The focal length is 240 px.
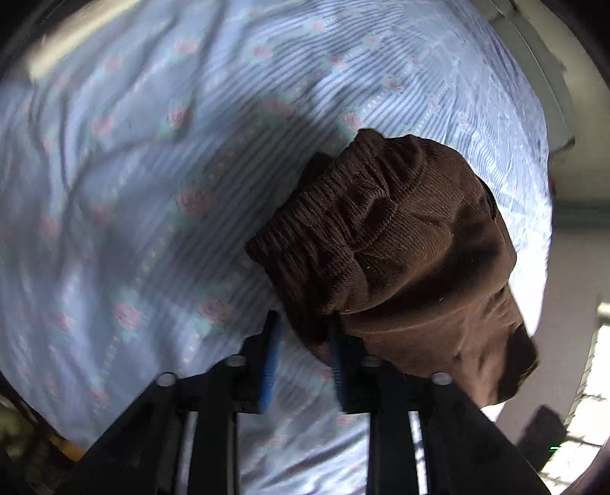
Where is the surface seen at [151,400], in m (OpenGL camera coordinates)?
(-0.047, -0.044, -0.053)

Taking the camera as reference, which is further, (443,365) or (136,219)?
(443,365)

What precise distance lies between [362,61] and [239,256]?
0.212 meters

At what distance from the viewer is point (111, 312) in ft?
0.361

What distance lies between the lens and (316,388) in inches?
6.42

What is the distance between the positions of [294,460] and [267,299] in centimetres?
16.9

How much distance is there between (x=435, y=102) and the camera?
197 mm

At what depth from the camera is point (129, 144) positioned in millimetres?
106

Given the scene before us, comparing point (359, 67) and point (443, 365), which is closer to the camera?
point (359, 67)

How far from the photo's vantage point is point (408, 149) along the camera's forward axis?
104 millimetres

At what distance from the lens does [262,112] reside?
0.436ft

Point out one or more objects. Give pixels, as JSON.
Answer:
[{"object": "window", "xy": [587, 399]}]

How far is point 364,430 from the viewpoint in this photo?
188 millimetres

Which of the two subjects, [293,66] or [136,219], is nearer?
[136,219]

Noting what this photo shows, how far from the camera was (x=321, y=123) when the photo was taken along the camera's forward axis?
14.8 cm

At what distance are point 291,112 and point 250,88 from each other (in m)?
0.035

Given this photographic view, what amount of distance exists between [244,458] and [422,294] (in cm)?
19.6

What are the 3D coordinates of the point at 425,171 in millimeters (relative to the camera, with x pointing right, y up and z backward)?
(62, 45, -102)
